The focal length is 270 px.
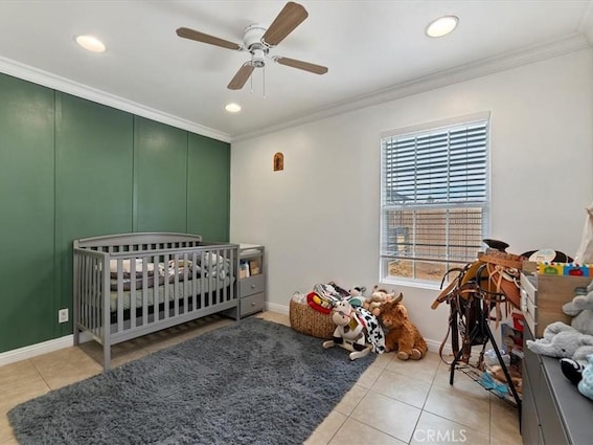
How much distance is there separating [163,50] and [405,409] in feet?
9.69

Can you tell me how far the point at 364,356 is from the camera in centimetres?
235

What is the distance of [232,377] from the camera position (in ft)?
6.57

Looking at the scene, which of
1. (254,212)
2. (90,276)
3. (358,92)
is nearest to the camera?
(90,276)

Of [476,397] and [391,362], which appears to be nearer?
[476,397]

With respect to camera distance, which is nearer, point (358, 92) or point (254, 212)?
point (358, 92)

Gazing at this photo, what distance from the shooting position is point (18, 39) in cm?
184

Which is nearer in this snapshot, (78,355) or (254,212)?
(78,355)

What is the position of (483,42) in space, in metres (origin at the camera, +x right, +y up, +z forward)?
(1.31, 1.27, 1.99)

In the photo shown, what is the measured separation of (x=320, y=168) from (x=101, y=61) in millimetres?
2200

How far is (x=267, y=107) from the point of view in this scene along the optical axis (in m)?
3.03

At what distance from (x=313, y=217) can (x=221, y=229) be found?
149 centimetres

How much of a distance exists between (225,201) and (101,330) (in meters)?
2.27

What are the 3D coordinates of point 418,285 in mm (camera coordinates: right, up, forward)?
(1114, -576, 2563)

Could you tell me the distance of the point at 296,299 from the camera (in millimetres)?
2924

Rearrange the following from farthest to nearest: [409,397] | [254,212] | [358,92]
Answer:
[254,212] > [358,92] > [409,397]

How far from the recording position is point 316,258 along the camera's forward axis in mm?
3207

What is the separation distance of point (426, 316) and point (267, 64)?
2556mm

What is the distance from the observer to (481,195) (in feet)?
7.61

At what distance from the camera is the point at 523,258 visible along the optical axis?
1687mm

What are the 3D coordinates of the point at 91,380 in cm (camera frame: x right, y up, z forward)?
(-147, -113, 190)

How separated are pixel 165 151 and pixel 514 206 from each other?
349 centimetres

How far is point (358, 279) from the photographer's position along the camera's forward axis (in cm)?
290
